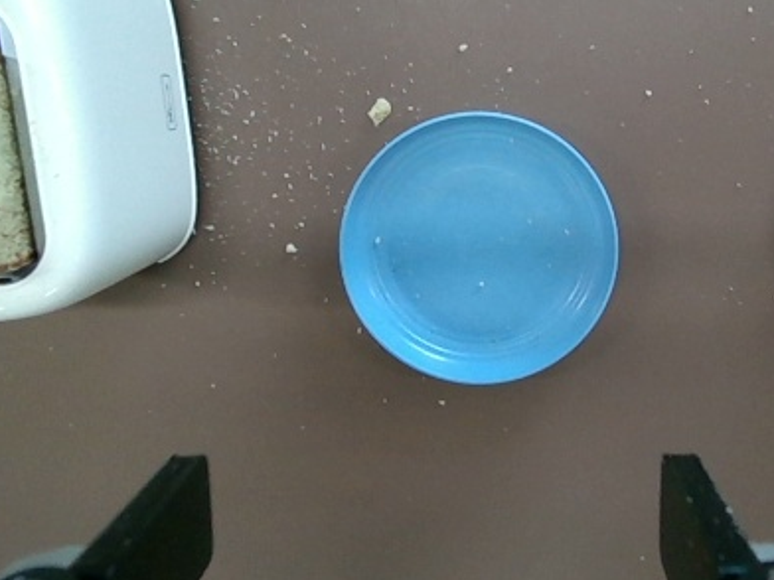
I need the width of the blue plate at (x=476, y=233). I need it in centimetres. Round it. 20 centimetres
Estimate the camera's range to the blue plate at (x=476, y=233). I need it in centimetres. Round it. 56 centimetres
